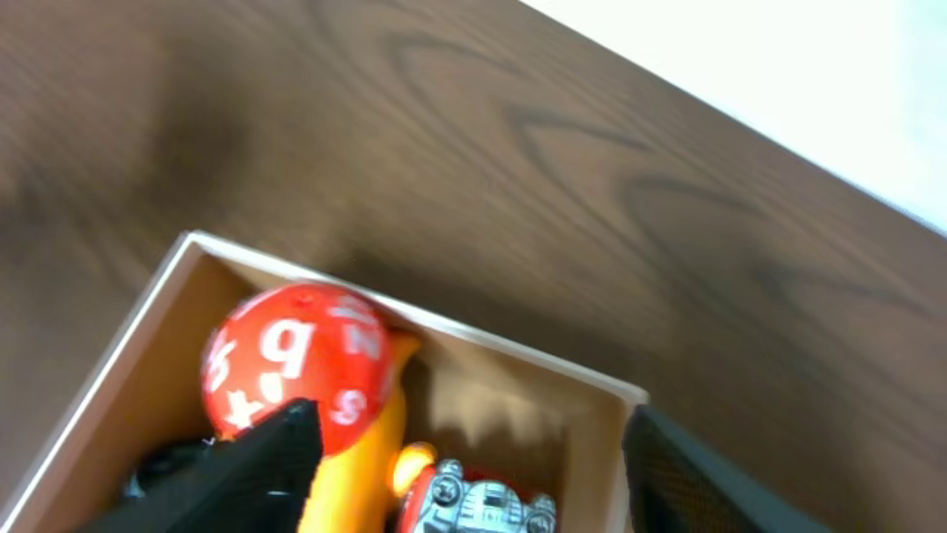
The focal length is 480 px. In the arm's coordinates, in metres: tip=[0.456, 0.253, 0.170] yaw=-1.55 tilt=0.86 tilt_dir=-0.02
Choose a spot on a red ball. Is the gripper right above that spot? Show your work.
Red ball: at (301, 347)
Where the gripper would land: (458, 465)
Offset right in the image ≈ -0.051 m
Offset up in the image ≈ 0.032 m
Image right, in the arm's axes = (cos(yaw), sin(yaw)) = (cos(-1.55), sin(-1.55)) = (0.021, -1.000)
Image up, in the arm's axes = (-sin(yaw), cos(yaw)) = (1.000, 0.021)
Move = offset right · image right + offset up · image up = -0.051 · (0.021, -1.000) + 0.032 · (1.000, 0.021) = (0.031, 0.052) m
Target = tip + move = (0.456, 0.253) + (0.031, 0.052) = (0.487, 0.305) m
Distance to move = √(0.031² + 0.052²) = 0.061 m
Lined up (within 0.02 m)? 0.061 ≥ 0.02, so no
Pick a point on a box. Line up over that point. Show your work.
Box: at (537, 431)
Where the gripper would land: (458, 465)
Offset right in the image ≈ 0.044 m
Offset up in the image ≈ 0.020 m
Image right, in the arm's axes = (cos(yaw), sin(yaw)) = (cos(-1.55), sin(-1.55)) = (0.021, -1.000)
Image up, in the arm's axes = (-sin(yaw), cos(yaw)) = (1.000, 0.021)
Move = offset right · image right + offset up · image up = 0.044 · (0.021, -1.000) + 0.020 · (1.000, 0.021) = (0.021, -0.044) m
Target = tip + move = (0.456, 0.253) + (0.021, -0.044) = (0.477, 0.209) m
Distance to move = √(0.021² + (-0.044)²) = 0.049 m
Lined up before the move (within 0.02 m)? 0.049 ≥ 0.02, so no
